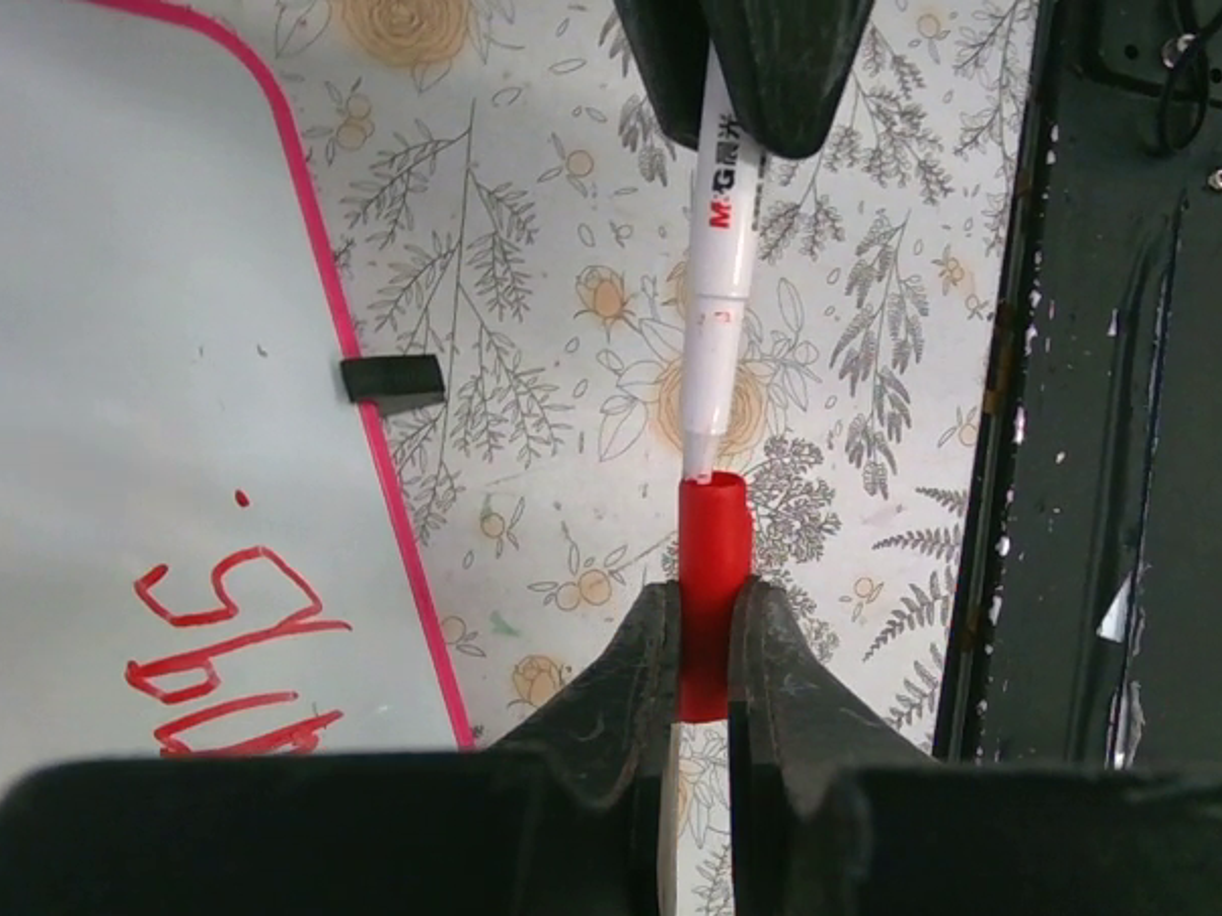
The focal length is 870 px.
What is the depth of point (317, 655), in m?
0.243
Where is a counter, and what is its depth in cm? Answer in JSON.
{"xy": [517, 244], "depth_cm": 30.7}
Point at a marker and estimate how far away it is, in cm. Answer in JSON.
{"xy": [716, 264], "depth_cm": 12.2}
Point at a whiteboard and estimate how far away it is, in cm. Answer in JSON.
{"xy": [71, 304], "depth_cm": 20.6}
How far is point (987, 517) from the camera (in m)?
0.347
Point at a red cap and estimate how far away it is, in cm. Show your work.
Pixel: (712, 538)
Edge pixels: (716, 471), (716, 720)
Size in pixels = 720 − 471 = 249 px
Actual size ≈ 3.8 cm
Distance = focal length × actual size / size in pixels = 870 × 3.8 / 249 = 13.3 cm
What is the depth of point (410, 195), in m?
0.299
